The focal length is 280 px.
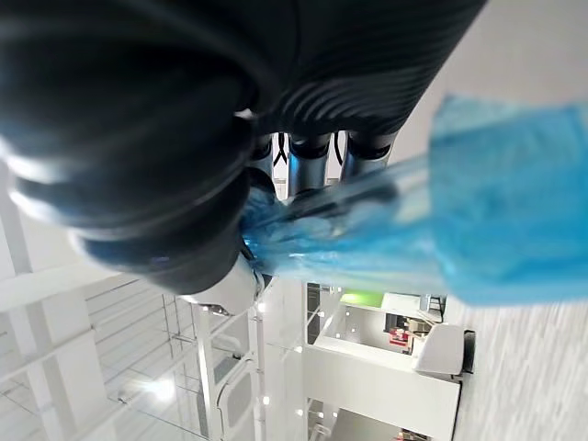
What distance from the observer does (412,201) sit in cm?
9.2

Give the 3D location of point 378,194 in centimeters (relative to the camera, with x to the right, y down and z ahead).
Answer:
(3.3, -1.3, 9.9)

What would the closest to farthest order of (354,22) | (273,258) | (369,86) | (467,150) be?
(354,22) → (369,86) → (467,150) → (273,258)

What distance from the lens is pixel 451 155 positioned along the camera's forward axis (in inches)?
3.38

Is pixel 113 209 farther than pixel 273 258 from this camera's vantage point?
No

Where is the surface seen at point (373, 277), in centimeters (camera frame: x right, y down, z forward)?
(3.2, 1.7, 10.1)

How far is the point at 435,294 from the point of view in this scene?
0.097 metres

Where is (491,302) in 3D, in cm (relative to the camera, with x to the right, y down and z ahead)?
(6.6, 2.3, 8.8)

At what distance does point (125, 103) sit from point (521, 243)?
108 millimetres

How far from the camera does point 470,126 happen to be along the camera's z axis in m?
0.083

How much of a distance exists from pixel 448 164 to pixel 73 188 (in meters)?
0.096

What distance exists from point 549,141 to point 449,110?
0.100 feet

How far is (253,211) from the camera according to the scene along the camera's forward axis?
105 millimetres

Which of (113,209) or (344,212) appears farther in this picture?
(344,212)

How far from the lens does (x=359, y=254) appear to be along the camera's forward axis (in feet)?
0.323

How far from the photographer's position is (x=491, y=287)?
87 mm

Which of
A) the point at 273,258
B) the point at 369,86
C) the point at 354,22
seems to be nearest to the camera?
the point at 354,22

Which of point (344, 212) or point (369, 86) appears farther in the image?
point (344, 212)

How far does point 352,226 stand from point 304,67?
0.204ft

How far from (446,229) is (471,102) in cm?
3.9

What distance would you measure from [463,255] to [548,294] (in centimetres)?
2.3

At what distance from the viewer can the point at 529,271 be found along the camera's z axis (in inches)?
3.18

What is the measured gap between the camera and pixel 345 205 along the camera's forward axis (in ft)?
0.337
